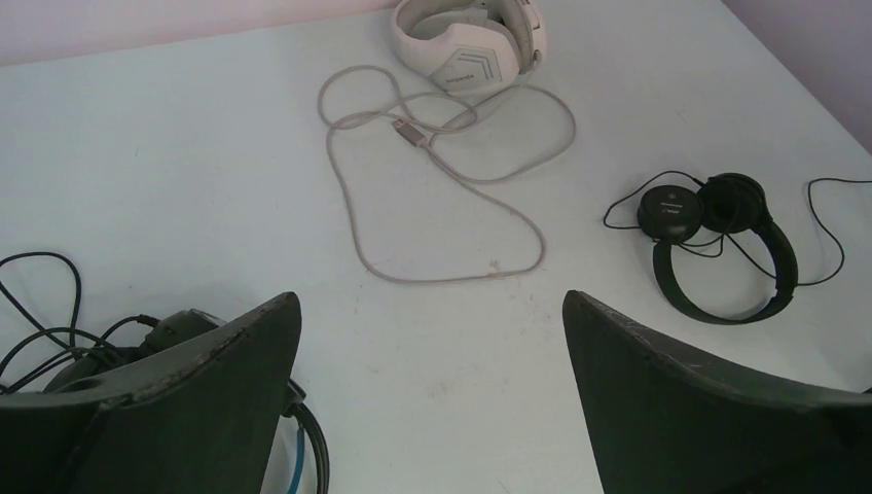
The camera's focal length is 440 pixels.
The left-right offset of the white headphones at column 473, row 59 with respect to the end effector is 4.5 cm to the right.
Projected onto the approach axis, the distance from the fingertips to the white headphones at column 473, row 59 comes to 42.4 cm.
